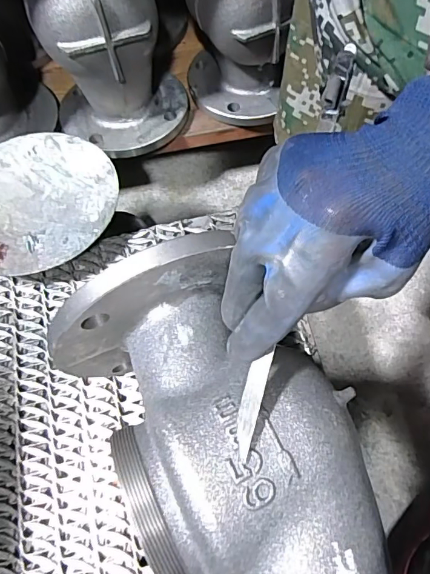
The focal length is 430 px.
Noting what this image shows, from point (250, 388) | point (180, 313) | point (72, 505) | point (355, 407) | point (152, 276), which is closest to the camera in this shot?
point (250, 388)

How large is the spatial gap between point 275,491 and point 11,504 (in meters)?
0.266

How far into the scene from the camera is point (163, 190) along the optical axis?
72.9 centimetres

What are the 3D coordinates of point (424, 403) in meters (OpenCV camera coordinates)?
(0.289, 0.159, 0.567)

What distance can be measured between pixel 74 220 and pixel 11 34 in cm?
34.8

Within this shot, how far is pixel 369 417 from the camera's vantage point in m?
0.564

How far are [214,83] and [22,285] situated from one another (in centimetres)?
38.0

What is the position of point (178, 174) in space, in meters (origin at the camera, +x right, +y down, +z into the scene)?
(-0.057, -0.192, 0.737)

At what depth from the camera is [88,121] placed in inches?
23.29

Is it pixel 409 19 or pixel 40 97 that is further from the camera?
pixel 40 97

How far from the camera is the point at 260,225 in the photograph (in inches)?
8.21

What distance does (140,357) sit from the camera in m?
0.297

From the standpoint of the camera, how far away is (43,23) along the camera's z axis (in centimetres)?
44.2

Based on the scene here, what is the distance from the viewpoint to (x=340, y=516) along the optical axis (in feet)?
0.773

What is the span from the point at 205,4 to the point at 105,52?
132mm

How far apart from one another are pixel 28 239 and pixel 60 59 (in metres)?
0.207

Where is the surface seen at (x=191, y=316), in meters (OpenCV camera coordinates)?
(-0.014, 0.019, 0.294)

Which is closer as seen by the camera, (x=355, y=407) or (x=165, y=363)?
(x=165, y=363)

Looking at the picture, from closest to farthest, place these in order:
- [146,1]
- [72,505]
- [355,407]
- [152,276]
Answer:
[152,276] → [72,505] → [146,1] → [355,407]

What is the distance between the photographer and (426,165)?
19.2cm

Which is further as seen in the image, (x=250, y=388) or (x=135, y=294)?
(x=135, y=294)

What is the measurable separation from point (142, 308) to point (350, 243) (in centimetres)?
15.6

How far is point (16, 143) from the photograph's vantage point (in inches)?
18.85
